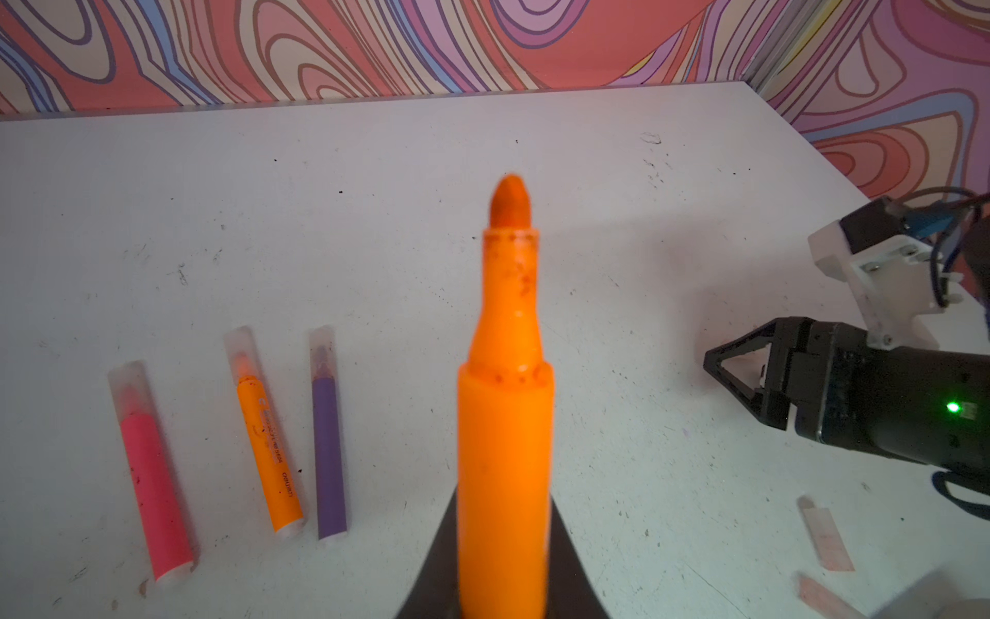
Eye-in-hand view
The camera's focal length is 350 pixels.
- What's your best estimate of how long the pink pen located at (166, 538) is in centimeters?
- 13.8cm
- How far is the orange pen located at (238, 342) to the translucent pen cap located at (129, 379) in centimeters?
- 6.3cm
